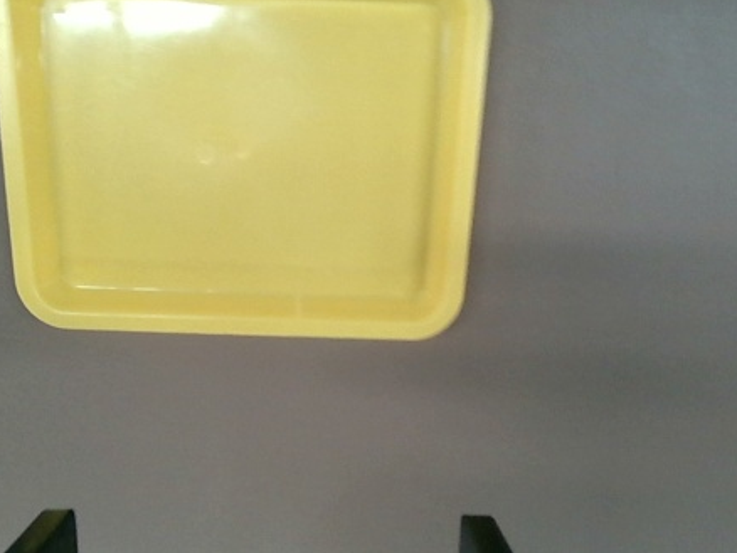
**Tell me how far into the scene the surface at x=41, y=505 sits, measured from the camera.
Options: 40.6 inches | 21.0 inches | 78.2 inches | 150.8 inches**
21.0 inches

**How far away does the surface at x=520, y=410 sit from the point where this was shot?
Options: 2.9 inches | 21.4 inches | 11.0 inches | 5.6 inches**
21.4 inches

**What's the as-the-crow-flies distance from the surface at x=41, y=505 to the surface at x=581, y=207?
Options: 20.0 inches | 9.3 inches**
20.0 inches

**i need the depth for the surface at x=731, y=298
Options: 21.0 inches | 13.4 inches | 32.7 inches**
21.0 inches

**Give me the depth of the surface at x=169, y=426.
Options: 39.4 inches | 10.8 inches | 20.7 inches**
20.7 inches

